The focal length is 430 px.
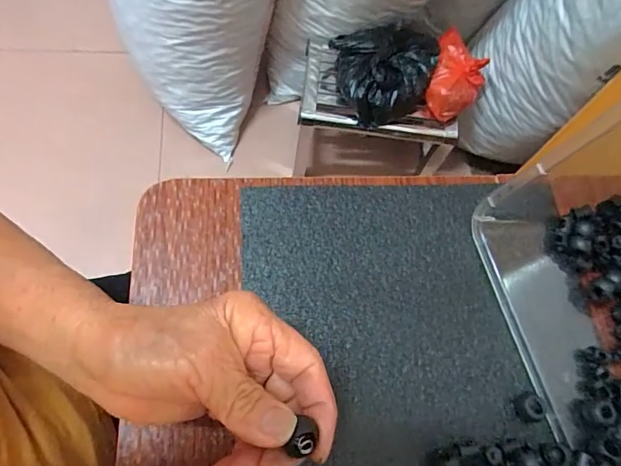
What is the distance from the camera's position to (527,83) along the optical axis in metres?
0.71

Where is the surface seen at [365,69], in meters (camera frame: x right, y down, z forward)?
(0.093, -0.275, 0.730)

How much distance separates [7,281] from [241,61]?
27.65 inches

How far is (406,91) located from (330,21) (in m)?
0.21

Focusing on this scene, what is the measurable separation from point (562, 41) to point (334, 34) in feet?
1.31

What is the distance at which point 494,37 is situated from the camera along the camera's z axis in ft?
2.58

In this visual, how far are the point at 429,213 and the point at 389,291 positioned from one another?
0.07m

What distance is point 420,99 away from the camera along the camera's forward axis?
79.6 centimetres

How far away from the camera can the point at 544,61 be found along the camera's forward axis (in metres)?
0.66

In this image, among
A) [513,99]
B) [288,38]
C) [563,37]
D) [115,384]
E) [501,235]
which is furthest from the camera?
[288,38]

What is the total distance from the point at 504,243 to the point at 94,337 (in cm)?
27.7

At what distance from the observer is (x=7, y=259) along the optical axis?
0.24 meters

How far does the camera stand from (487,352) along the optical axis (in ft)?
0.97

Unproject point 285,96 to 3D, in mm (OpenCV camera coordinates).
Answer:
(-59, -318, 1011)

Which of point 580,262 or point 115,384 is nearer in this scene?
point 115,384

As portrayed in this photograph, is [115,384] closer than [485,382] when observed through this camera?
Yes

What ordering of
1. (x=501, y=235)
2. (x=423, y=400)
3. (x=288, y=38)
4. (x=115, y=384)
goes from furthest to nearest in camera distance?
(x=288, y=38), (x=501, y=235), (x=423, y=400), (x=115, y=384)

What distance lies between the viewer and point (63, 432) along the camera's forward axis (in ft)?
0.94

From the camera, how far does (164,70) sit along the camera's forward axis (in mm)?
807

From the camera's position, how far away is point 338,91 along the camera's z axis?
791 mm

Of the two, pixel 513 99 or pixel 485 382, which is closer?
pixel 485 382

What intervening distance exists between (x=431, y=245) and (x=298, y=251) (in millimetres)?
99

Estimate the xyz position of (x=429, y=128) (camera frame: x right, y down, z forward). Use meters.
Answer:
(0.219, -0.194, 0.798)
